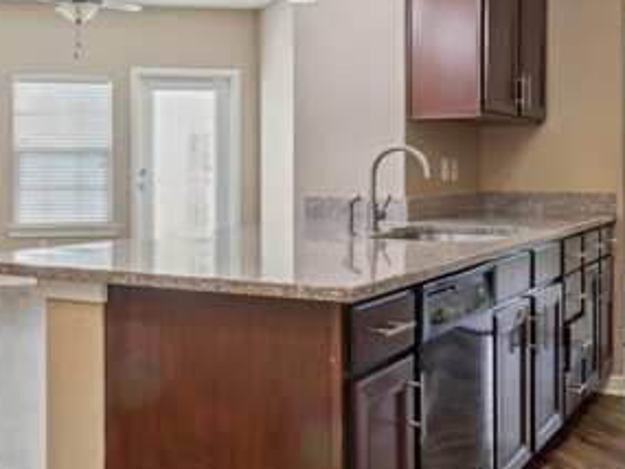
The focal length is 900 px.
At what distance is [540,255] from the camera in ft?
10.8

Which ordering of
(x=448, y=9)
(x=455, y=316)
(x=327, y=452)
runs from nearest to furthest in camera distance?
(x=327, y=452)
(x=455, y=316)
(x=448, y=9)

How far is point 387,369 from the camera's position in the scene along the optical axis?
6.87ft

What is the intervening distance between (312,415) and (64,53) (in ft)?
23.2

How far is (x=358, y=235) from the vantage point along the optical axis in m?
3.42

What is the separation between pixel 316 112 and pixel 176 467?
2.30 metres

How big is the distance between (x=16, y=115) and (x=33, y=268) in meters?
6.56

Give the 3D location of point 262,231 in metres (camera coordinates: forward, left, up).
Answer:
(3.40, 0.19, 0.01)

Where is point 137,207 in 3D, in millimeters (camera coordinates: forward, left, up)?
(8680, 1710, 264)

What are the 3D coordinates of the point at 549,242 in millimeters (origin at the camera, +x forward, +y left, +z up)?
(3397, -827, -20)

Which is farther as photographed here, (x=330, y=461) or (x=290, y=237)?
(x=290, y=237)

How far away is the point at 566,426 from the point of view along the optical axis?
158 inches

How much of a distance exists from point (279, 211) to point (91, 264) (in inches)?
265

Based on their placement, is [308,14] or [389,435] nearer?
[389,435]

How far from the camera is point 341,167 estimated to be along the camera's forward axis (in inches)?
160

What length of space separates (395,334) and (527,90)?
8.70 ft

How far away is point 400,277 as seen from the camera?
2052 mm

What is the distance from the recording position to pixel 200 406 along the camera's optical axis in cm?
204

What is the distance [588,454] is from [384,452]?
1920 mm

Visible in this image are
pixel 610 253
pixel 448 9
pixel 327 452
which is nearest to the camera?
pixel 327 452

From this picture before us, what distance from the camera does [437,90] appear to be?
12.9 ft

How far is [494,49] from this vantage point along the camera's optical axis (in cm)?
401

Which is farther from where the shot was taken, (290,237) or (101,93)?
(101,93)
